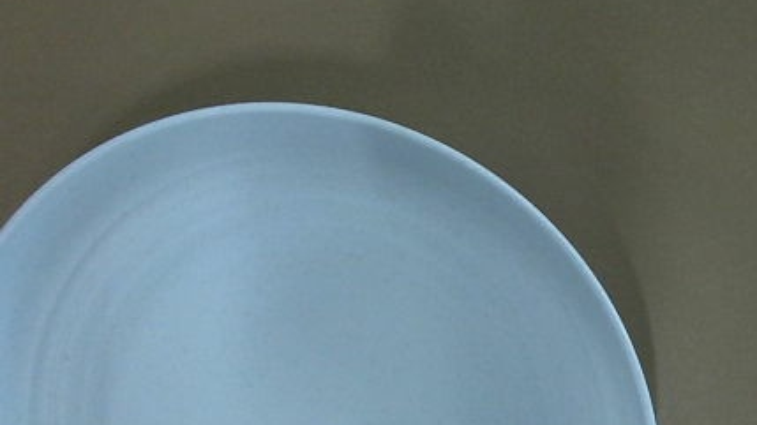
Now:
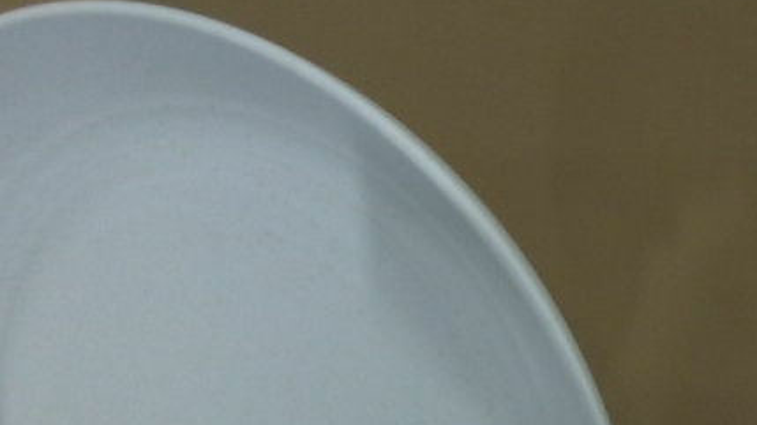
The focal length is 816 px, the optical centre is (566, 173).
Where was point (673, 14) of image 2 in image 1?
out of view
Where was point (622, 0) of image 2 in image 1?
out of view
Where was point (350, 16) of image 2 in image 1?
out of view
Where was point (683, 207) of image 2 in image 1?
out of view
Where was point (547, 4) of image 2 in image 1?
out of view
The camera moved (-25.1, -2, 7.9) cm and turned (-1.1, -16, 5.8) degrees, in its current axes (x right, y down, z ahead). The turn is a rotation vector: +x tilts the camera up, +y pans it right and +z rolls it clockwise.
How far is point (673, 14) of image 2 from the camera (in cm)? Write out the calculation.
Same point in image 1: out of view, so can't triangulate
Depth ~ 26.0 cm
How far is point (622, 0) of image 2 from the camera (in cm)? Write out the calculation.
Same point in image 1: out of view, so can't triangulate
Depth ~ 26.5 cm
